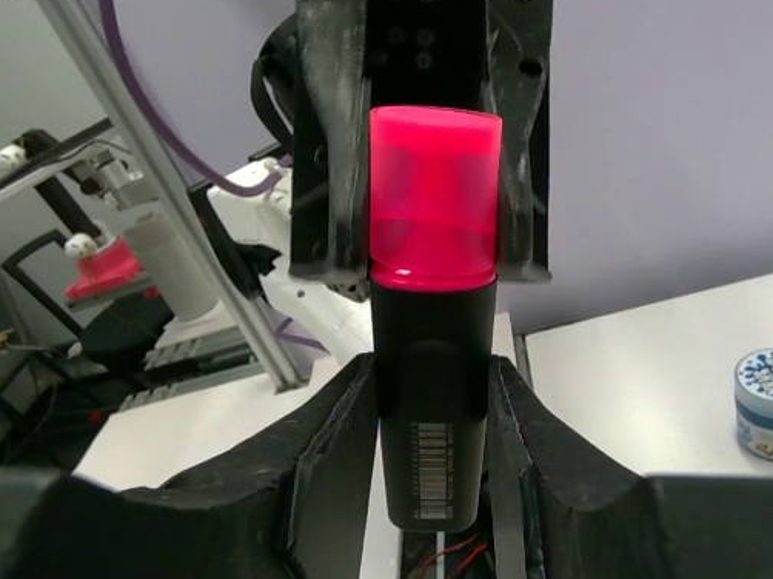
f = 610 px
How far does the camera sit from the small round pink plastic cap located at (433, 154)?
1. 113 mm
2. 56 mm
1. 113 mm
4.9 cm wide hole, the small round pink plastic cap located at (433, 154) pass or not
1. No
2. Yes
2. Yes
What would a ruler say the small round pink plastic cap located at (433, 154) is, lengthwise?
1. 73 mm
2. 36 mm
2. 36 mm
